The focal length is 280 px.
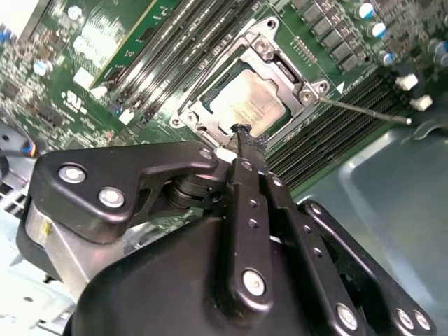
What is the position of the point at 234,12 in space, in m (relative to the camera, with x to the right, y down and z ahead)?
(0.007, -0.095, 0.171)

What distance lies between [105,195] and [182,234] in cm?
2.3

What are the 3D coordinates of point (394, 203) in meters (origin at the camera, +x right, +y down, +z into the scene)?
(0.109, 0.023, 0.174)

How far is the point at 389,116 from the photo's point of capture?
0.656ft

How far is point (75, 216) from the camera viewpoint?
2.62 inches

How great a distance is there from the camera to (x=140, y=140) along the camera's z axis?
0.219 meters

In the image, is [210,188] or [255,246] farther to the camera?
[210,188]

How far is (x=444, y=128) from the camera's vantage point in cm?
17.8

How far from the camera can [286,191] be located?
4.77 inches

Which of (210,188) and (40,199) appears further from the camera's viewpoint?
(210,188)

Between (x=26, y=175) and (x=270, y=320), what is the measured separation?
27.3cm

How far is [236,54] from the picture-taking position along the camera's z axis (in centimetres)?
18.3

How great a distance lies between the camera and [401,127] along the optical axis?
0.677 ft

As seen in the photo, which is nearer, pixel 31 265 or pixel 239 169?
pixel 239 169

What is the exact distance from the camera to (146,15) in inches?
5.76

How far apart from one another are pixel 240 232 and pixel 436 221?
5.26 inches

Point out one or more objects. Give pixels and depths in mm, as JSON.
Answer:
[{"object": "thin metal locking lever", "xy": [364, 111], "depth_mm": 201}, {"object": "cpu cover", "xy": [274, 62], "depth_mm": 184}]

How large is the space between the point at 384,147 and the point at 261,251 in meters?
0.182
